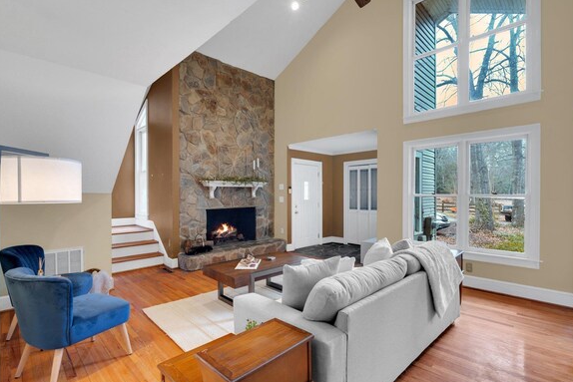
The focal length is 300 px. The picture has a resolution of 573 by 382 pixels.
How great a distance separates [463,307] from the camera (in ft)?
10.9

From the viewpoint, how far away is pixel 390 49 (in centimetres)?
476

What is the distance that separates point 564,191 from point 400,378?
296 cm

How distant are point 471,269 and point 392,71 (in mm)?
3154

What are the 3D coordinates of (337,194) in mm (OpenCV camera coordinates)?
(1293, 107, 7470)

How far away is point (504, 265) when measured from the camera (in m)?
3.76

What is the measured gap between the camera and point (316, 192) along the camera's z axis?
7.16m

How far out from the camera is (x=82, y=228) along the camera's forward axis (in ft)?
12.1

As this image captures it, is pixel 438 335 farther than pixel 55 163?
Yes

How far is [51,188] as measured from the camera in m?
1.59

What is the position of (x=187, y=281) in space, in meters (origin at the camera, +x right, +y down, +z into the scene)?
(-1.46, 1.34, 4.31)

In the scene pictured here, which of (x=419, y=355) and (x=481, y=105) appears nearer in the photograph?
(x=419, y=355)

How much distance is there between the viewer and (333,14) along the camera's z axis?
5589mm

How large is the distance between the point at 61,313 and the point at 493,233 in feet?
15.3

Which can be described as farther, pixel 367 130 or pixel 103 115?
pixel 367 130

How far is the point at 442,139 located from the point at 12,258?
5009mm

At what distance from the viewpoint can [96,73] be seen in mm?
2564

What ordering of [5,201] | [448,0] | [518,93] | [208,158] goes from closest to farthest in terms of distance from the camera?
[5,201], [518,93], [448,0], [208,158]

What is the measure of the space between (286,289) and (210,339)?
125cm

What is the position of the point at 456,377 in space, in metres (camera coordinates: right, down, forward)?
(1.20, 1.31, 2.07)

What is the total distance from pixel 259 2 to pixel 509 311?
18.2 ft

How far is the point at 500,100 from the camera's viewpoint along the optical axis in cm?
376

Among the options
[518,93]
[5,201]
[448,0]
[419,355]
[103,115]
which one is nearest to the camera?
[5,201]
